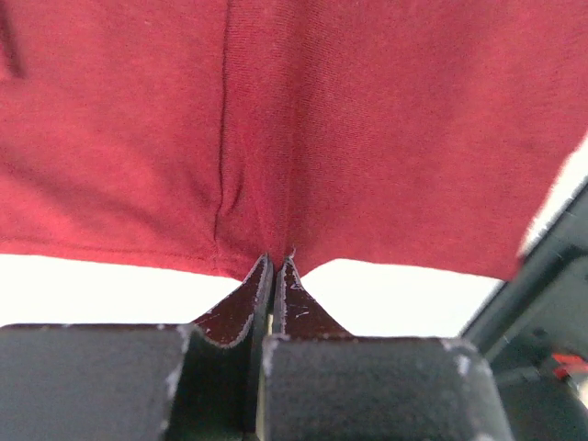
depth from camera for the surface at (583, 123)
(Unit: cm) Its depth is about 14.5 centimeters.
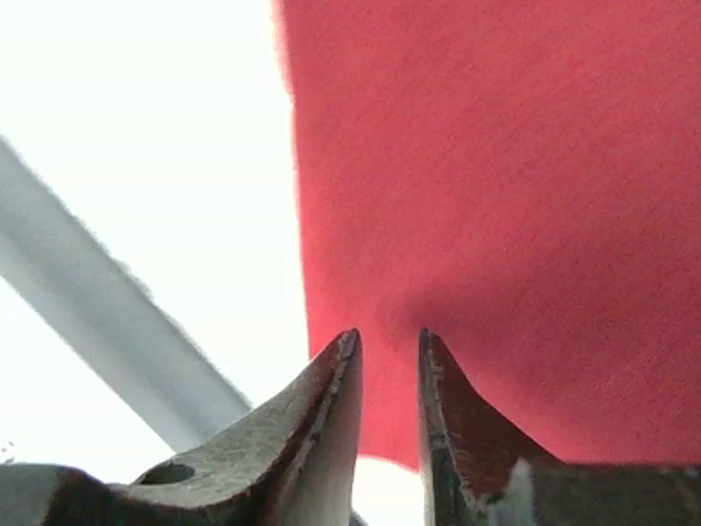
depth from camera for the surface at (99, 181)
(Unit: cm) Its depth is about 21.0 centimeters.
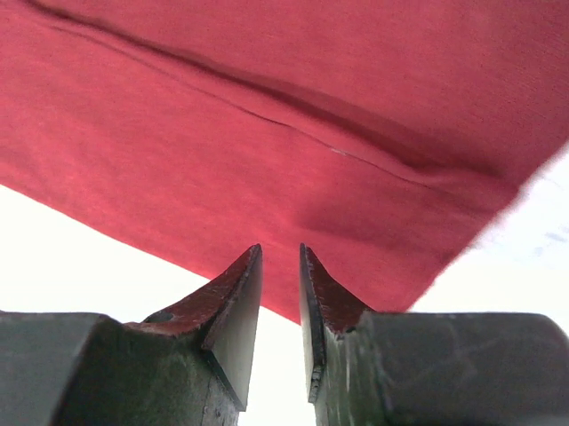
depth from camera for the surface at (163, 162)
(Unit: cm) Its depth is about 17.3 centimeters.
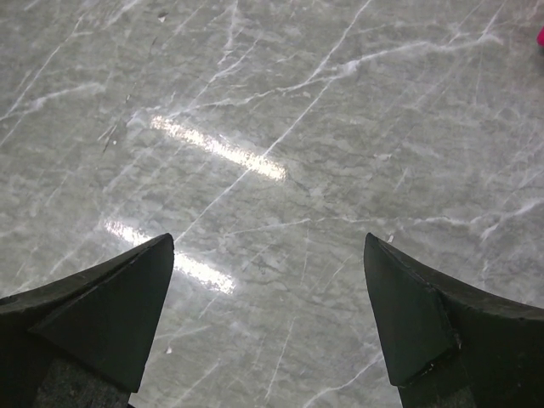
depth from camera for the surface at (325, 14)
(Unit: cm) Its depth is about 36.5 centimeters.
